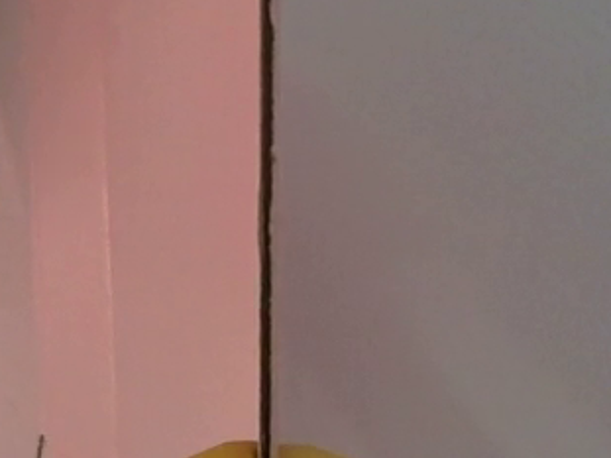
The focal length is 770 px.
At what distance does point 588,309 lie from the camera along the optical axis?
0.216 meters

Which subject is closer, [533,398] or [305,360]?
[533,398]

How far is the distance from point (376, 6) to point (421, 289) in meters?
0.101

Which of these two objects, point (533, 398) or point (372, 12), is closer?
point (533, 398)

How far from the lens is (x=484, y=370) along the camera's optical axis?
225mm

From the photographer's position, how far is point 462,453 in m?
0.223

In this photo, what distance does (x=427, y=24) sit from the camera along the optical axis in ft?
0.843

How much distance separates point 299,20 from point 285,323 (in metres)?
0.111

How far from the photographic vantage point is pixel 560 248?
22.2cm

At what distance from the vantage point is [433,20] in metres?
0.256

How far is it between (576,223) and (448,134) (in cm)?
4.8

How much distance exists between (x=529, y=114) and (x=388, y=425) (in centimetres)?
10.2

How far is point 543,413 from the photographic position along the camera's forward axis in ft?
0.708

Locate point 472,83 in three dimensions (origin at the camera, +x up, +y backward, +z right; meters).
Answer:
(0.046, -0.245, 0.053)

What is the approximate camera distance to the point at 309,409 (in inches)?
9.72

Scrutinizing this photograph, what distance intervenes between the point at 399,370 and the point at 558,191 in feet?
0.231

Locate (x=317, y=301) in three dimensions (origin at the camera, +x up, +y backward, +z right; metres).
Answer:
(-0.023, -0.254, 0.004)

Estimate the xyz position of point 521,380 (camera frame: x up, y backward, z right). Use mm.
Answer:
(-42, -220, 60)

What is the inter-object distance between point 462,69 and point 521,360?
3.64 inches

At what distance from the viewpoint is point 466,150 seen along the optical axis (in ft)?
0.792
